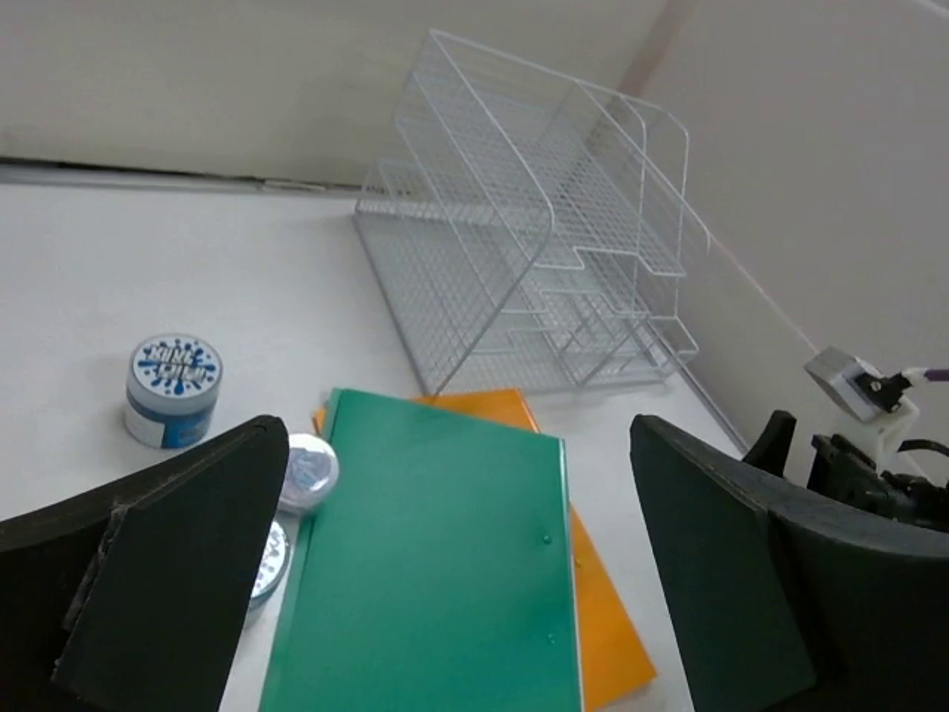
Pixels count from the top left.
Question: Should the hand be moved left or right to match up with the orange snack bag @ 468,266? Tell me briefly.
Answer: The camera can't see the orange snack bag from here.

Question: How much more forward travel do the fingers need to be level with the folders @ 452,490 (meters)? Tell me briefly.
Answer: Along the gripper's pointing direction, the folders @ 452,490 lies ahead of the fingertips by 0.166 meters.

